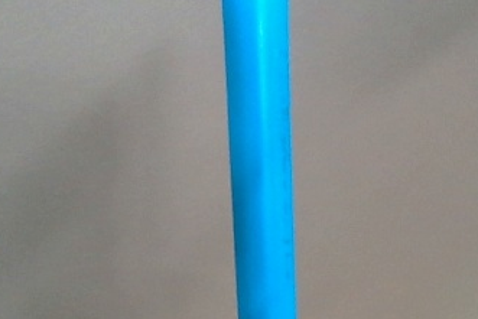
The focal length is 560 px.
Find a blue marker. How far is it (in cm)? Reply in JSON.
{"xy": [256, 31], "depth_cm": 11.7}
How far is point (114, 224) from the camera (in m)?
0.349
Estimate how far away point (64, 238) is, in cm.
34.2
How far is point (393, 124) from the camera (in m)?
0.390
